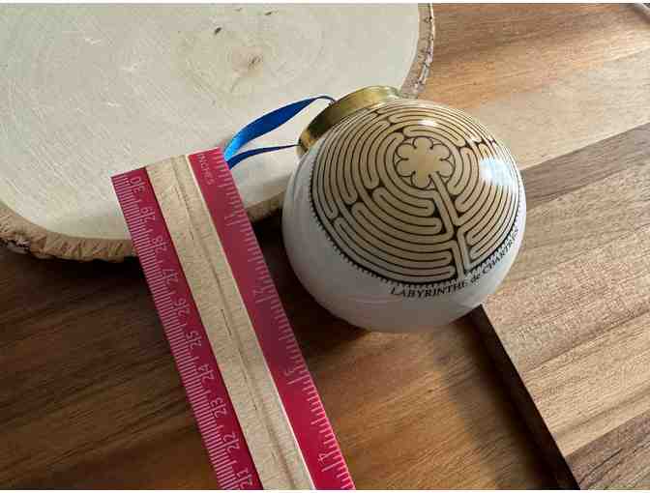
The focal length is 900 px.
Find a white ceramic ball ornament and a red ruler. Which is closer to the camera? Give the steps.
White ceramic ball ornament: at (400, 211), depth: about 24.1 cm
Red ruler: at (199, 337), depth: about 26.9 cm
Comparison: 24.1 < 26.9
Answer: white ceramic ball ornament
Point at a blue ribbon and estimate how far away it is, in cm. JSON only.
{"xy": [263, 130], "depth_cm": 31.4}
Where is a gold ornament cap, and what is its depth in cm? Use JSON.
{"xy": [343, 112], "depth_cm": 27.5}
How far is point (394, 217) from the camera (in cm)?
24.1
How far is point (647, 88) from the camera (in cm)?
36.5
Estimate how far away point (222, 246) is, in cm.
28.0
